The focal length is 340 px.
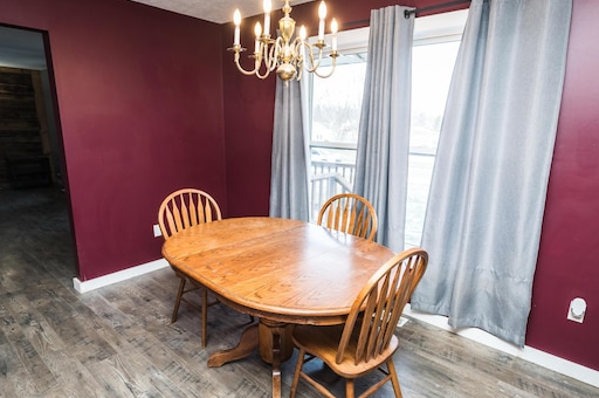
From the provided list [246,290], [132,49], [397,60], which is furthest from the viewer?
[132,49]

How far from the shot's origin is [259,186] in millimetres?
3513

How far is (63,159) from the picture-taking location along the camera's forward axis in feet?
8.77

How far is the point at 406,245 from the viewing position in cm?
286

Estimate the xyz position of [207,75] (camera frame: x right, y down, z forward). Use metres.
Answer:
(-0.93, -1.24, 3.48)

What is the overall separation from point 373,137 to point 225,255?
1382 mm

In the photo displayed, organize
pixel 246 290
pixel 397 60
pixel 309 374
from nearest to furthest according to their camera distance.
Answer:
1. pixel 246 290
2. pixel 309 374
3. pixel 397 60

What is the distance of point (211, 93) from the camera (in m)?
3.54

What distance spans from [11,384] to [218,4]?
2.95m

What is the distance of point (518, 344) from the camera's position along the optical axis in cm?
205

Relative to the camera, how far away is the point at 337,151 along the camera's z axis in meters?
3.20

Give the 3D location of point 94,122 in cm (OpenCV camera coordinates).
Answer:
(-165, -61, 277)

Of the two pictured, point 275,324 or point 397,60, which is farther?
point 397,60

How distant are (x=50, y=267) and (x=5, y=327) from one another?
107 centimetres

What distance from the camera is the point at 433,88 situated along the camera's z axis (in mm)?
2496

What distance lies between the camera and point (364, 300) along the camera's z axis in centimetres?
122

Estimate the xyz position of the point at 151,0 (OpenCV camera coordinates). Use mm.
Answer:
(-1201, -1605, 2825)

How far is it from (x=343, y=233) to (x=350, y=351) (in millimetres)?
826

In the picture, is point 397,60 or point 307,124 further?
point 307,124

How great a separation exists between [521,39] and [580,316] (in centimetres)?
158

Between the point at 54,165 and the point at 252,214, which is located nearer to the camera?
the point at 252,214

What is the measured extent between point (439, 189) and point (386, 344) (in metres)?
1.17

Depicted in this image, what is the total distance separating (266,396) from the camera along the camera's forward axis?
175cm
